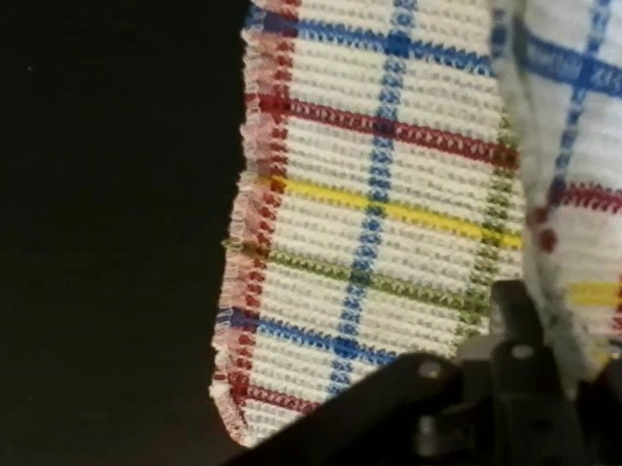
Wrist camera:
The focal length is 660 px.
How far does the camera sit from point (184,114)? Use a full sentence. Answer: The camera sees point (184,114) at a depth of 25.9 cm.
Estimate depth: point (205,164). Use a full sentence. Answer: The distance from the camera to point (205,164) is 26.0 cm.
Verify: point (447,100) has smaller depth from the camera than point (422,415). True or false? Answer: false
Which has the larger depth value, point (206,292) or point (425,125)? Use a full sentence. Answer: Seen from the camera, of point (206,292) and point (425,125) the further one is point (206,292).
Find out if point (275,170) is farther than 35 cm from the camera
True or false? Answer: false
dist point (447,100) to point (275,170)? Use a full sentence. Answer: Between point (447,100) and point (275,170), the distance is 6.8 cm.
